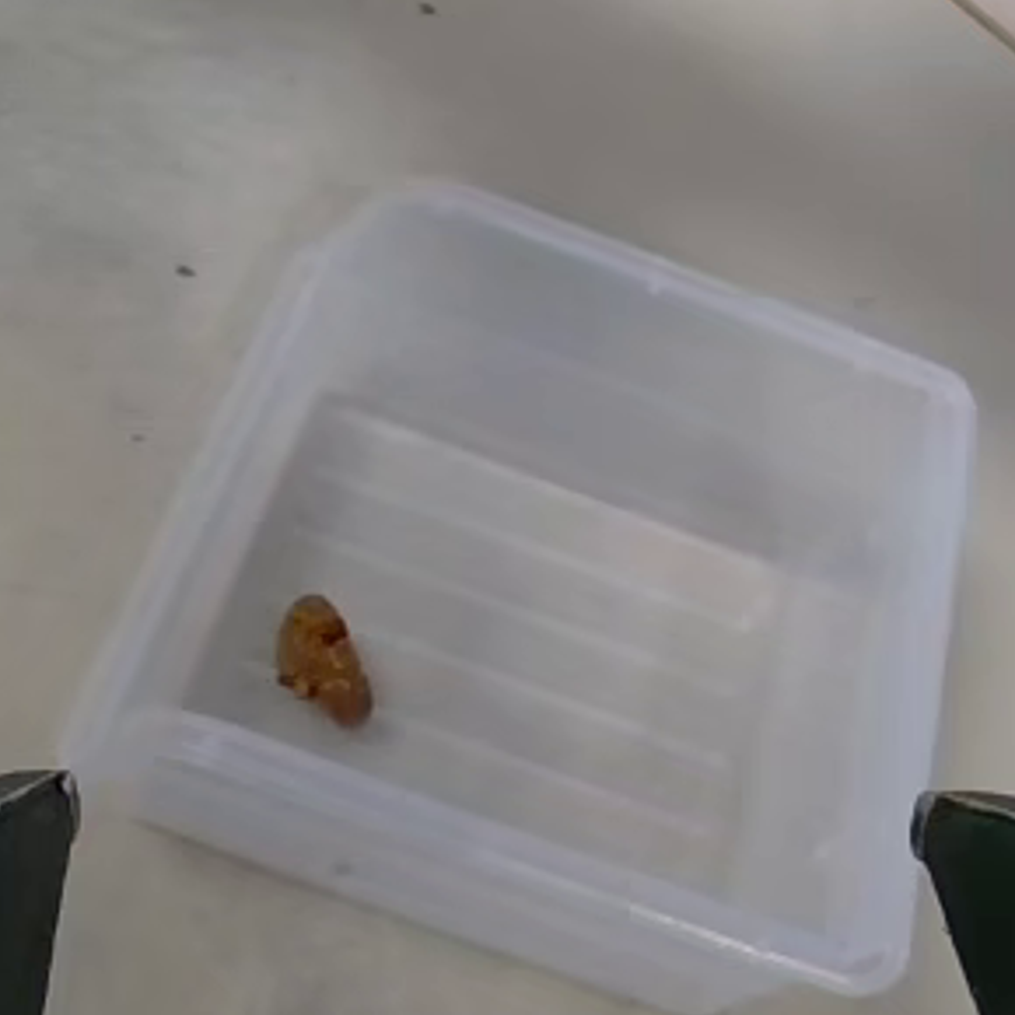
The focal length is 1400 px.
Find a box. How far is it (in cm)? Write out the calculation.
Pixel: (827, 729)
Opposite edges: (194, 464), (935, 739)
Size in the image = sqrt((935 - 194)^2 + (739 - 464)^2) = 790 px
Physical size: about 12.1 cm
Depth = focal length * physical size / size in the image = 1400 * 12.1 / 790 = 21.4 cm
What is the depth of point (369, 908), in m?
0.192
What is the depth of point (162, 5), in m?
0.268
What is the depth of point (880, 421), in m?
0.249
